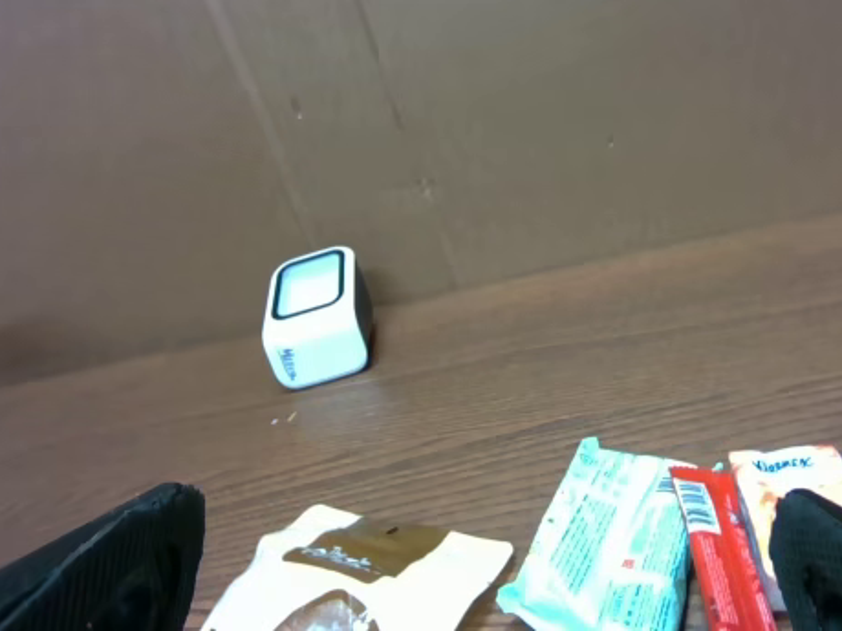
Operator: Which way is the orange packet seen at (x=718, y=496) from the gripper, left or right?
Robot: Compared with the jaws, the orange packet seen at (x=718, y=496) is off to the right.
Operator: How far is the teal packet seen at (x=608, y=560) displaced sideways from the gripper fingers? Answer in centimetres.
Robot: Centering the tool tip on the teal packet seen at (x=608, y=560) calls for a sideways translation of 5.3 cm to the right.
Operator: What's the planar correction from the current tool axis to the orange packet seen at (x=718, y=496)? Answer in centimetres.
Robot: To center the orange packet seen at (x=718, y=496) on the tool axis, the gripper moves 11.0 cm to the right and 13.6 cm down.
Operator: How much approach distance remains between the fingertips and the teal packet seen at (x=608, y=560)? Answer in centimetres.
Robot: In the pointing direction, the distance still to close between the jaws and the teal packet seen at (x=608, y=560) is 12.5 cm.
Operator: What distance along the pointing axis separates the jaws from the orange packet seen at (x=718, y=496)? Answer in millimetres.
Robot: The remaining forward travel before the fingers are even with the orange packet seen at (x=718, y=496) is 152 mm.
